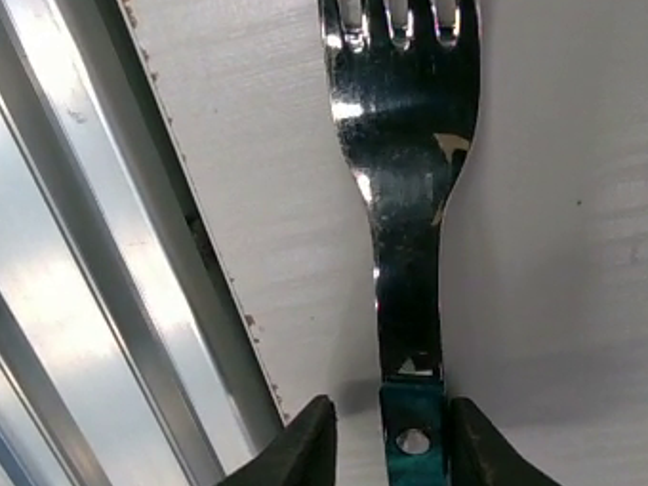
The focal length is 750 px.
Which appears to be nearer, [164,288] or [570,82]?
[570,82]

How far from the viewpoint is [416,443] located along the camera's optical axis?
14.0 cm

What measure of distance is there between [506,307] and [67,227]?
0.08m

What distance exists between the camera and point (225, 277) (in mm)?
148

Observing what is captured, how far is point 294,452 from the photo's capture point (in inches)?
4.24

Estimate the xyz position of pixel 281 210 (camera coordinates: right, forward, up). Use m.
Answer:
(-0.007, 0.135, 0.005)

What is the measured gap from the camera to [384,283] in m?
0.13

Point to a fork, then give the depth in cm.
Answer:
(401,153), 12.0 cm

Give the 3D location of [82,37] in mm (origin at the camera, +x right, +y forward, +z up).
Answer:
(-39, 129, 33)

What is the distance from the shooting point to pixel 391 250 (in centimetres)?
12.6

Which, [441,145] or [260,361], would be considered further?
[260,361]

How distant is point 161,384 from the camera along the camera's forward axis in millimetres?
158

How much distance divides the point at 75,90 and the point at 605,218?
9.1cm

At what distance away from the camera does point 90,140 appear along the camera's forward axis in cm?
13.6

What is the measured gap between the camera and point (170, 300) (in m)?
0.15

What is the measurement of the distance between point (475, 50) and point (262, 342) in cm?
7.0

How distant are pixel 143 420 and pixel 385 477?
0.05 m

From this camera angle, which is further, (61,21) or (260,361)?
(260,361)
